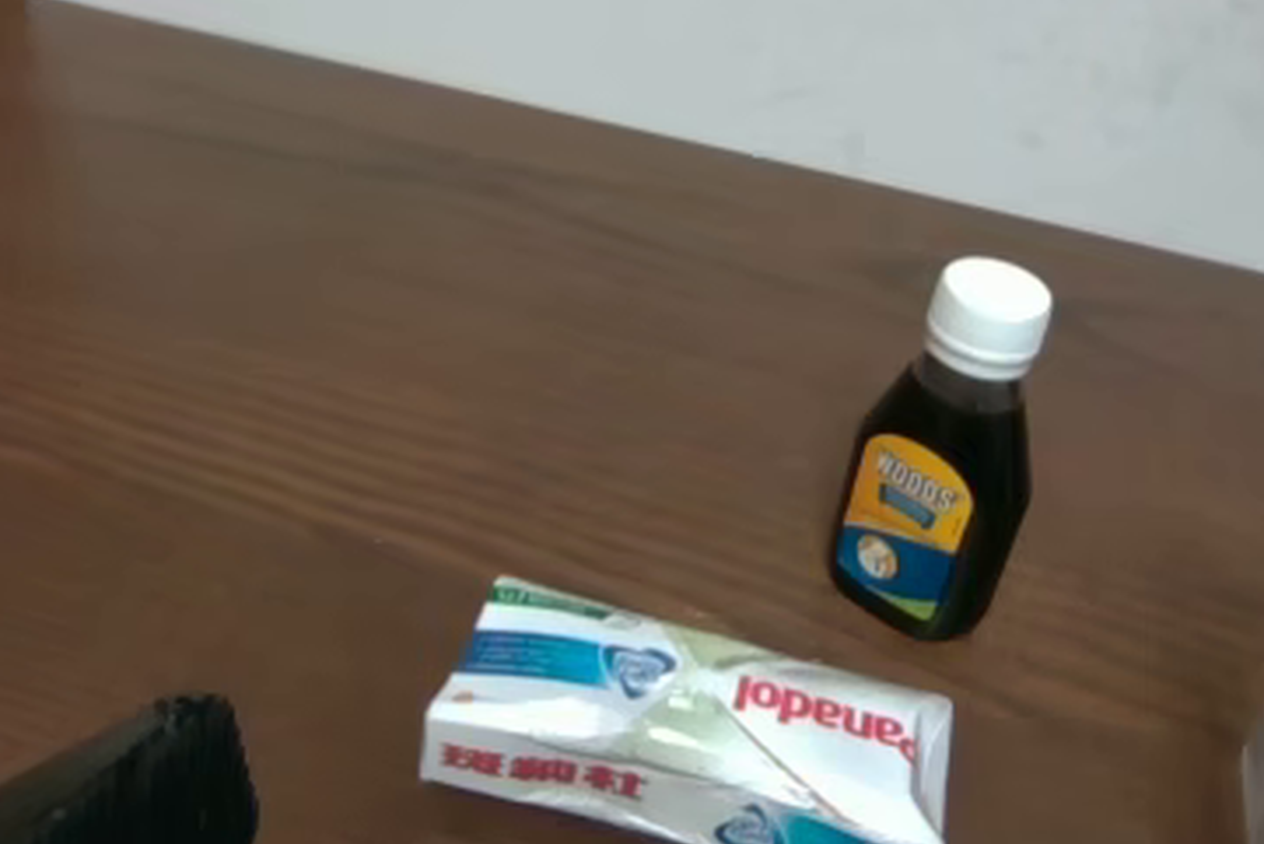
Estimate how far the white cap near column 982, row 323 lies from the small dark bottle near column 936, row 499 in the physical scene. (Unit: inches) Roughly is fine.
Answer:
approx 2 in
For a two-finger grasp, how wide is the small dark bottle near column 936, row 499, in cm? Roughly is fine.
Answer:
I'd put it at 5 cm.
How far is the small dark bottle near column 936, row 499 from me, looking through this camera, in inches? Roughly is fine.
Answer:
About 12 in from the camera.
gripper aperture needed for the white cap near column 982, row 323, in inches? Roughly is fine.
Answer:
Best guess: 1 in.
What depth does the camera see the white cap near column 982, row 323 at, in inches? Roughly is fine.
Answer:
Roughly 11 in from the viewpoint.
